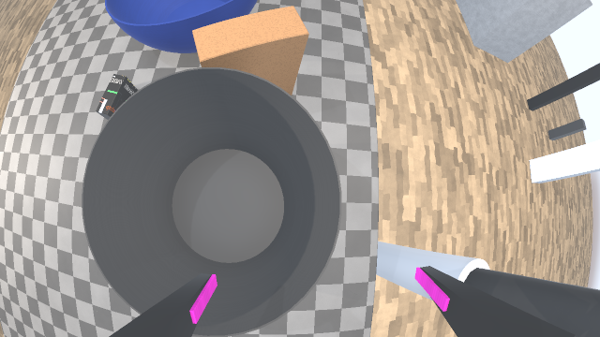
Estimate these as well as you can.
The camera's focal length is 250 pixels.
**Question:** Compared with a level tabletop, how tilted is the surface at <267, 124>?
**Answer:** 81°

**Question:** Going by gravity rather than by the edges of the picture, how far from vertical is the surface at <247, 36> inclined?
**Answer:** 90°

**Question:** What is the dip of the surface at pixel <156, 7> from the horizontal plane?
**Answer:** 58°

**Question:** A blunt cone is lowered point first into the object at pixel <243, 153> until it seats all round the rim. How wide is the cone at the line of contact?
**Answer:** 17.7 cm

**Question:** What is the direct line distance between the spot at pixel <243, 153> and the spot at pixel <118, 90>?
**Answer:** 18.2 cm

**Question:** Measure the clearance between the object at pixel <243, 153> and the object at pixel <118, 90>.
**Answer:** 10.8 cm

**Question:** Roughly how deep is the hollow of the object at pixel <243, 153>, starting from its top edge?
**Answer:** 13.6 cm

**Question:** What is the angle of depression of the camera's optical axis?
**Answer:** 77°

